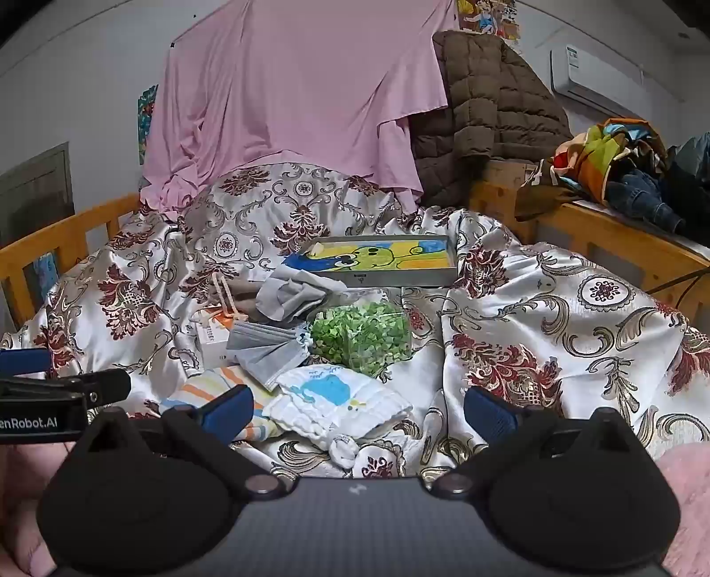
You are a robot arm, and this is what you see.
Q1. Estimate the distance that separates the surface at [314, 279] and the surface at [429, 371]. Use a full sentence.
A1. The distance of the surface at [314, 279] from the surface at [429, 371] is about 0.211 meters.

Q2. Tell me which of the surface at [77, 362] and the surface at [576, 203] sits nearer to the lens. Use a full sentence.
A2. Between the surface at [77, 362] and the surface at [576, 203], the one closer to the camera is the surface at [77, 362].

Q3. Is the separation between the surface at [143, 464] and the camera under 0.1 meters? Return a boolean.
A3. True

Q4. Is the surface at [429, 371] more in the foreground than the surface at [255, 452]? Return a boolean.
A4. False

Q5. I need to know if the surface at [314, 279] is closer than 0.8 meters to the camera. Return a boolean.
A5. True

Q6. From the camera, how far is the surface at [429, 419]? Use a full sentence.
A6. From the lens, the surface at [429, 419] is about 0.291 meters away.

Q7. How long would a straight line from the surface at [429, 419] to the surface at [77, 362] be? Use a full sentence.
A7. The 3D distance between the surface at [429, 419] and the surface at [77, 362] comes to 0.431 meters.

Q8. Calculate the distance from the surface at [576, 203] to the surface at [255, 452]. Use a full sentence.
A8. The segment joining the surface at [576, 203] and the surface at [255, 452] has a length of 0.673 meters.

